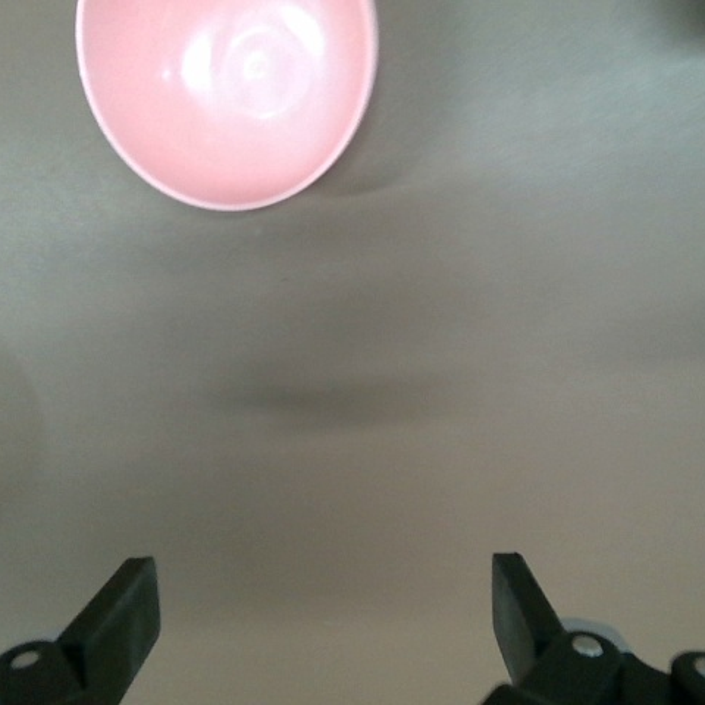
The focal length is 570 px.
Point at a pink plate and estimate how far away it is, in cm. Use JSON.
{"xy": [229, 102], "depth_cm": 29.0}
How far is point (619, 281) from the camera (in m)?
0.300
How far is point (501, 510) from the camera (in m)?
0.353
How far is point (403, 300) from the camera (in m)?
0.321
